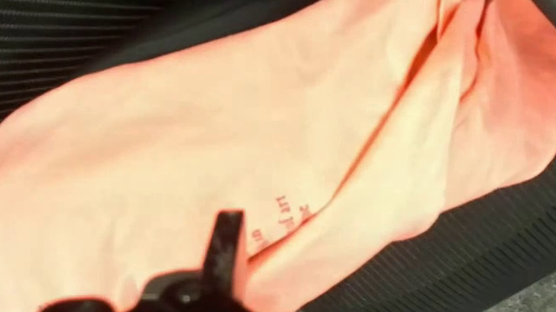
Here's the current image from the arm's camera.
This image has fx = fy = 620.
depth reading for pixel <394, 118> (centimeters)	29
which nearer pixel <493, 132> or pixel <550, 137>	pixel <493, 132>
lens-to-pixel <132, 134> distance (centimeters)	28
